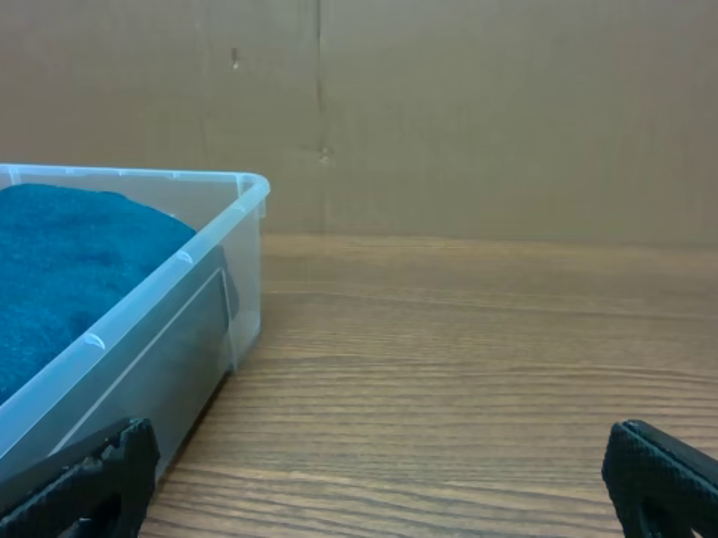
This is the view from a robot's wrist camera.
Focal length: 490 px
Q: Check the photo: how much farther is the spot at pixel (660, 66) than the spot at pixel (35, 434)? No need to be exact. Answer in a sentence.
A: The range offset of the spot at pixel (660, 66) beyond the spot at pixel (35, 434) is 345 millimetres.
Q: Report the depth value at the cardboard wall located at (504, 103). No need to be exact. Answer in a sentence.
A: The range from the camera to the cardboard wall located at (504, 103) is 559 millimetres.
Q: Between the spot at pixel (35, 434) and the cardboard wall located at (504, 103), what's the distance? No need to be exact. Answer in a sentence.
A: As the crow flies, the spot at pixel (35, 434) to the cardboard wall located at (504, 103) is 540 millimetres.
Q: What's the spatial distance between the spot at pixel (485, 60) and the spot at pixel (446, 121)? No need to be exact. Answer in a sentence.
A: The distance separating the spot at pixel (485, 60) and the spot at pixel (446, 121) is roughly 79 millimetres.
